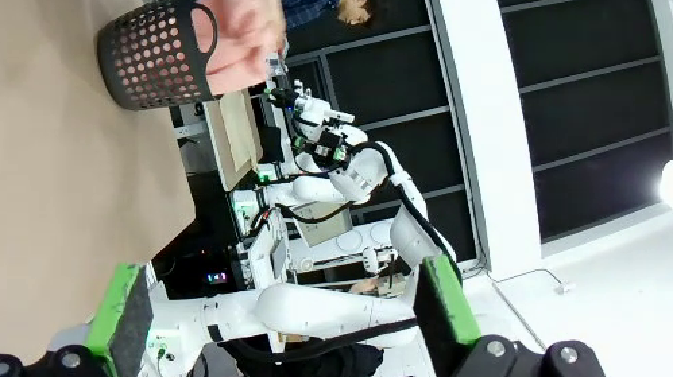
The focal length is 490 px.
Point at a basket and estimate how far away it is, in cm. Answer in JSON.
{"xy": [154, 61], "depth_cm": 86.0}
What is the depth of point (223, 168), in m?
2.096
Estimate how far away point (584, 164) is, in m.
4.516
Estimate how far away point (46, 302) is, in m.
0.558
